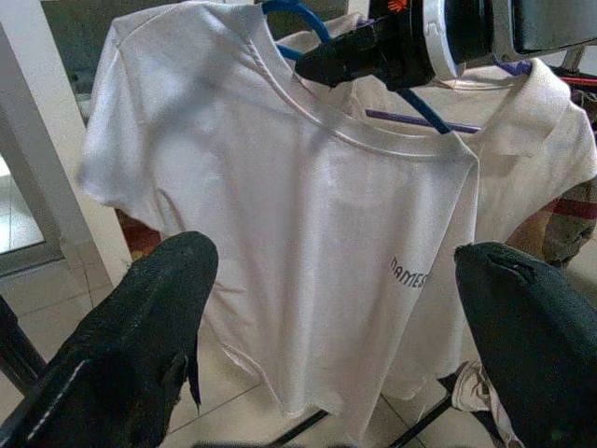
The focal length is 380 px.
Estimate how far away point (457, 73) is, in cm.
23.2
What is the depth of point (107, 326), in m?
0.062
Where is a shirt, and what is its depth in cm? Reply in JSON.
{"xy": [308, 243], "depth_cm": 38.4}
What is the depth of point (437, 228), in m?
0.331
